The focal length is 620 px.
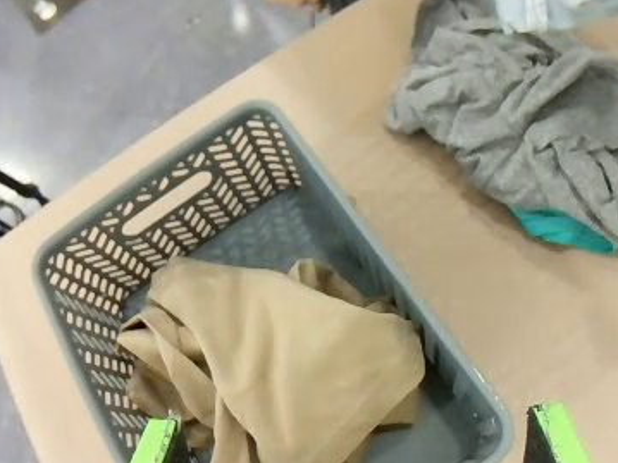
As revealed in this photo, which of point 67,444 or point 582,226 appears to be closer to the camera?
point 582,226

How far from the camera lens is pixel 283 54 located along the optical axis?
2.026 feet

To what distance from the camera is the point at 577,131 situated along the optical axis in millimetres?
438

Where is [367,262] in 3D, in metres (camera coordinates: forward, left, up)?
(0.453, -0.042, -0.023)

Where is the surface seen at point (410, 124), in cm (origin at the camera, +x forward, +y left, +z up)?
(52.2, -8.6, 9.1)

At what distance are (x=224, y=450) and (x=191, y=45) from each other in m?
1.568

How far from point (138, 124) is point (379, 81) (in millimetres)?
1262

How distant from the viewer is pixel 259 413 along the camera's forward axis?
0.374 meters

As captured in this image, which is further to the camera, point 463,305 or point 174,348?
point 463,305

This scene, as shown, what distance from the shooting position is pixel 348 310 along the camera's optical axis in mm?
378

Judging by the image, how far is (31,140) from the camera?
1.789 metres

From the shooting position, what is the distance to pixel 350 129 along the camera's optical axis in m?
0.568

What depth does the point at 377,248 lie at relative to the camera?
0.386 metres

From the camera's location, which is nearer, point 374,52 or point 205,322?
point 205,322

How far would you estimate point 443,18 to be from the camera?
0.534 metres

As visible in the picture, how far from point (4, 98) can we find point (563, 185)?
1.936 meters

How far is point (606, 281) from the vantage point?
46.7 cm

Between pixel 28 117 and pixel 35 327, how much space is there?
148.3 centimetres

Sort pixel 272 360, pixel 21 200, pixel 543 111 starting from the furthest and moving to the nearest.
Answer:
pixel 21 200 → pixel 543 111 → pixel 272 360

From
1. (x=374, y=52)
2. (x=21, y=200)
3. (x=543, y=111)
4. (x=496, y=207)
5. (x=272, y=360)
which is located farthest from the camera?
(x=21, y=200)

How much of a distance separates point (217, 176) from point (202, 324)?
5.33 inches

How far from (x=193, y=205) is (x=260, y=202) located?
0.231 ft

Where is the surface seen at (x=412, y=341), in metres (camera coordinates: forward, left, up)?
(0.380, -0.064, -0.068)
